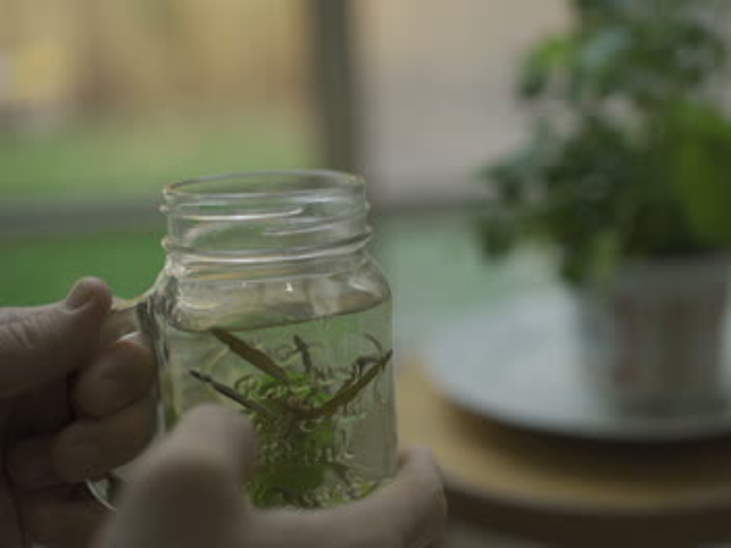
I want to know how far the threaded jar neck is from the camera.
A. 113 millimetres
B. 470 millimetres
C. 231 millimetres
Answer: B
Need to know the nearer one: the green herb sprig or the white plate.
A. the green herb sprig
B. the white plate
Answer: A
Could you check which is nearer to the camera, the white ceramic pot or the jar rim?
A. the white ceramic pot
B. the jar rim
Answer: B
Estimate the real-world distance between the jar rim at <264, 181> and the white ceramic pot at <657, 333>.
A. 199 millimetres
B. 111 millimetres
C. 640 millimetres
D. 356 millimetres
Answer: D
